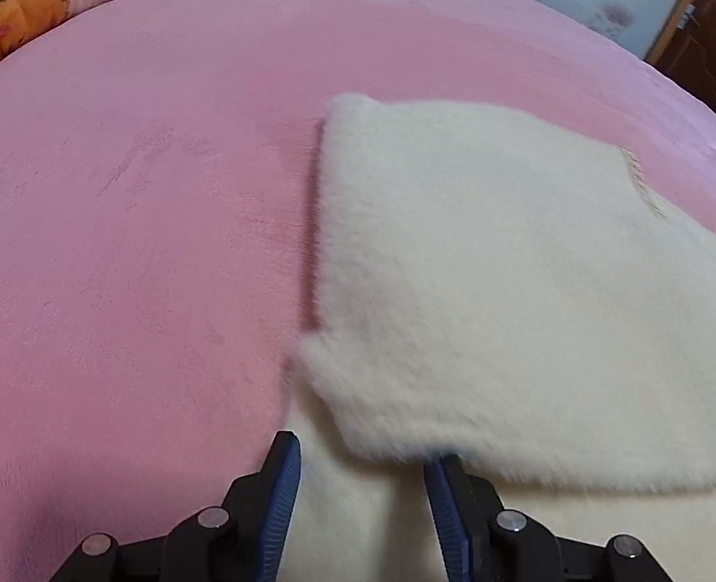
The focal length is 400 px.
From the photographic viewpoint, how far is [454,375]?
4.69 inches

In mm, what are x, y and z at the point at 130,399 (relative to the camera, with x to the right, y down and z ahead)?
(-69, 30, 102)

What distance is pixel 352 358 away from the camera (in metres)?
0.119

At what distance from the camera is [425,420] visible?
10.9 cm

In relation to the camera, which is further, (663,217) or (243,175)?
(663,217)

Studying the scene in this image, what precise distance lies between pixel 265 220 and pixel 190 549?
11.9 cm

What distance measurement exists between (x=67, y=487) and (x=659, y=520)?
0.208 m

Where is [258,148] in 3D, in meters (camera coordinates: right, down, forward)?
(-0.047, -0.069, 0.177)

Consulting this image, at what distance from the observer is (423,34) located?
13.43 inches

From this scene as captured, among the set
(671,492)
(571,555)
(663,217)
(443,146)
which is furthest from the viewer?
(663,217)

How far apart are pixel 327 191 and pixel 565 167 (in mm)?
154

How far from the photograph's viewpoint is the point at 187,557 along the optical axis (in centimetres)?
5.5

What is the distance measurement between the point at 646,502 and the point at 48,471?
0.684 ft

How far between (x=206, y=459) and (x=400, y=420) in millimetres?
56

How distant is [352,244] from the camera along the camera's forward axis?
144 mm

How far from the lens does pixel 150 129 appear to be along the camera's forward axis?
0.178 meters

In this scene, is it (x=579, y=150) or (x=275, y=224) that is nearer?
(x=275, y=224)

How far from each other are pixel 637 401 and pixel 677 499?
0.049 m

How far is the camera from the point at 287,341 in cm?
12.3

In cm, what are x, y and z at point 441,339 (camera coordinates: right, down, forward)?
(2.7, 1.5, 12.5)

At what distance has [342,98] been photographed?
20.9 centimetres

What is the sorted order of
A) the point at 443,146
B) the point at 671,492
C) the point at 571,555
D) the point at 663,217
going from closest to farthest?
the point at 571,555 → the point at 671,492 → the point at 443,146 → the point at 663,217

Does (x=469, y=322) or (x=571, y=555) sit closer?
(x=571, y=555)
